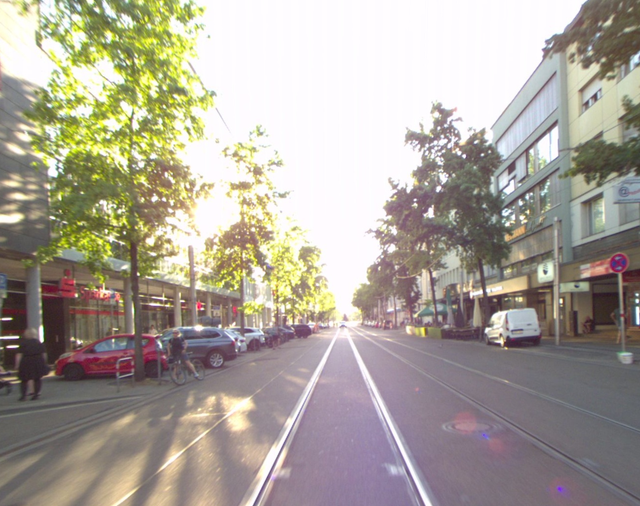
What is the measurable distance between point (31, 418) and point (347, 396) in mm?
6483

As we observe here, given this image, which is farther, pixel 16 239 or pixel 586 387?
pixel 16 239

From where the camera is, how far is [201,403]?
9.89m

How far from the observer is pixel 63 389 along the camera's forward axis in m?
12.9

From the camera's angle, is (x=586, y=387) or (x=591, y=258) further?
(x=591, y=258)

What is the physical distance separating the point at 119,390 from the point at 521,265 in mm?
28052

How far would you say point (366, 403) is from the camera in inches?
338

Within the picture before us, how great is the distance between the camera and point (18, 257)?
1474 centimetres

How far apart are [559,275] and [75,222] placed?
1920 cm

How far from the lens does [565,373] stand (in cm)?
1139

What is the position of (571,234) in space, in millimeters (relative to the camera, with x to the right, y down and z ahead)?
(14269, -925, 25150)

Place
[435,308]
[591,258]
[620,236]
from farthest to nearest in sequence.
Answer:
[435,308] > [620,236] > [591,258]

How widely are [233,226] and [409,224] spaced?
10.5m

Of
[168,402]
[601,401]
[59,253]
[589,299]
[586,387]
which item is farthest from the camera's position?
[589,299]

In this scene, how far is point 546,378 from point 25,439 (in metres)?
11.1

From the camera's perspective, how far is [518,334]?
20568 mm

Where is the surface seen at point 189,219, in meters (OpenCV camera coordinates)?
(-3.93, -0.90, 14.38)

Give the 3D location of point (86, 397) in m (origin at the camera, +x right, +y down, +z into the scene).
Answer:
(-5.96, 3.75, 11.45)

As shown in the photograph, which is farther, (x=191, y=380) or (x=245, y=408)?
(x=191, y=380)

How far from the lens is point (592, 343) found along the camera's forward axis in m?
19.4

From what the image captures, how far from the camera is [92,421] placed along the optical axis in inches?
345

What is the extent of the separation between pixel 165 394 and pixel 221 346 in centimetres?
612

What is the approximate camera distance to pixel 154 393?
39.4 feet
